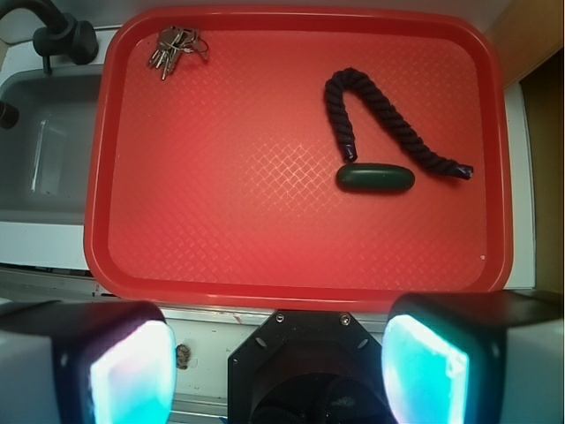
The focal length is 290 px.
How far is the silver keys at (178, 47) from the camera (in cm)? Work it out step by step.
Actual span ≈ 6.2 cm
Edge pixels: (148, 62), (200, 37)
Apparent span = √((200 − 148)² + (62 − 37)²) = 58 px
Distance from the camera = focal length × actual span / apparent span = 290 × 6.2 / 58 = 31.0 cm
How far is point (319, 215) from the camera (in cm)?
28.9
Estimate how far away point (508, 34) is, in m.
0.273
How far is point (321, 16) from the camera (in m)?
0.297
